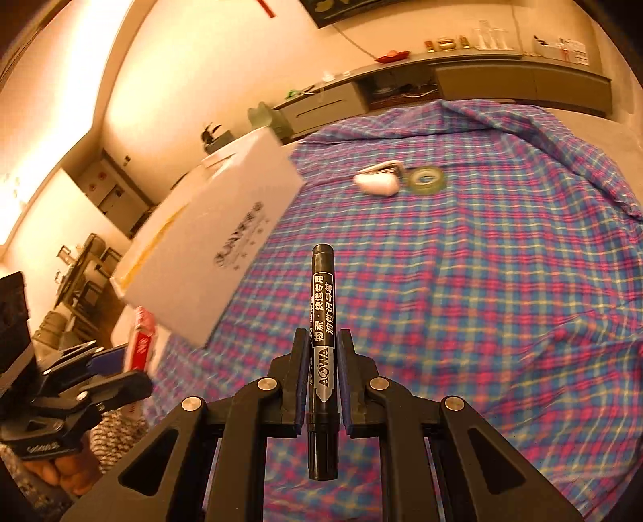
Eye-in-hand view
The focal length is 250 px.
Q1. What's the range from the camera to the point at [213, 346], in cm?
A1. approximately 26.4cm

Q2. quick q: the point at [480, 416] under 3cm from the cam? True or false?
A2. false

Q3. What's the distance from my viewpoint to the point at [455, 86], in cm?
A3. approximately 87.8cm

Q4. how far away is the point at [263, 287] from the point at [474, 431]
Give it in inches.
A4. approximately 10.2in

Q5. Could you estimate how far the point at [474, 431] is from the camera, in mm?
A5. approximately 52mm

